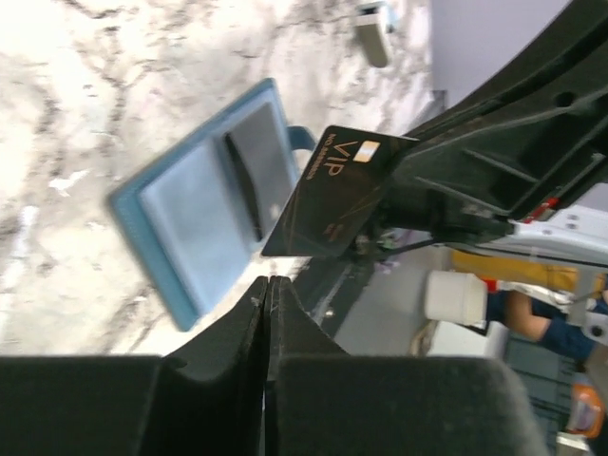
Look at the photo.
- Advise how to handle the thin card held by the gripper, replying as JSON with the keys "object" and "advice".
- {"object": "card", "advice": "Grip it lightly by its edge and keep it flat so it does not bend or slip."}
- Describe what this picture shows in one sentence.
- A dark robot gripper holds a card above a marble-patterned surface where a blue-edged, open flat item lies, with a blurry room in the background.
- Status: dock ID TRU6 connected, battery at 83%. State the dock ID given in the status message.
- TRU6
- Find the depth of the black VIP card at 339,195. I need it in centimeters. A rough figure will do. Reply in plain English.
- The estimated depth of the black VIP card at 339,195 from the camera is 20 centimetres.
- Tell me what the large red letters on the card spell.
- The letters are gold, not red; they spell VIP.
